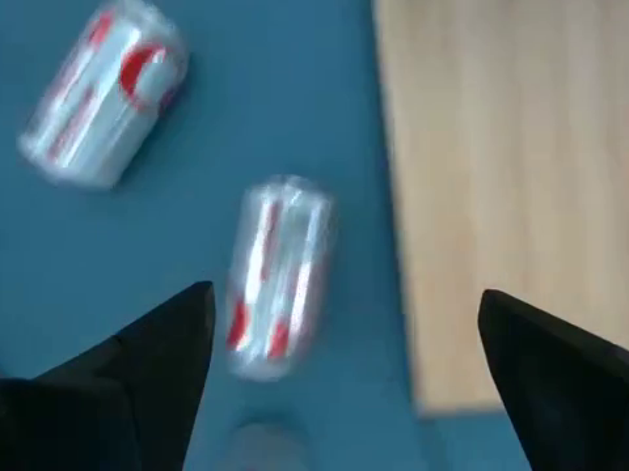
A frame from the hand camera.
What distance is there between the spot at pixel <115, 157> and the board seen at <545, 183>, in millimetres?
275 millimetres
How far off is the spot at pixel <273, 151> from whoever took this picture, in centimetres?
32 centimetres
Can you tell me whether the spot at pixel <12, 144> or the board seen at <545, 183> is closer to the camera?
the board seen at <545, 183>
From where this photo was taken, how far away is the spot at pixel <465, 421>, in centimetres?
31 centimetres
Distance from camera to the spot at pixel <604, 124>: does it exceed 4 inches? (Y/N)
Y
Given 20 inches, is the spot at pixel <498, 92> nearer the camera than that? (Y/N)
Y
